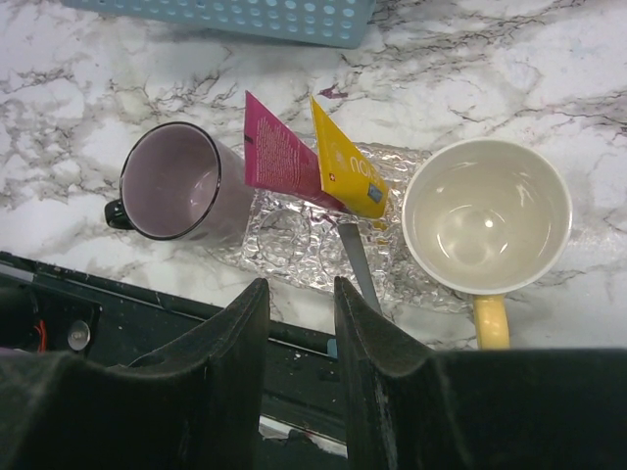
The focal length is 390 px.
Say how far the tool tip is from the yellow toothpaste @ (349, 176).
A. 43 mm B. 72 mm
B
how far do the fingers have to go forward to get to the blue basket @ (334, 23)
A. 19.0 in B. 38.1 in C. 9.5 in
C
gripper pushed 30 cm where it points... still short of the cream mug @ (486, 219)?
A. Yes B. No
B
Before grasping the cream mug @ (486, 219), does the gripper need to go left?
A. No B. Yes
A
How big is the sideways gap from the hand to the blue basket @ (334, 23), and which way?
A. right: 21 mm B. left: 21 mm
A
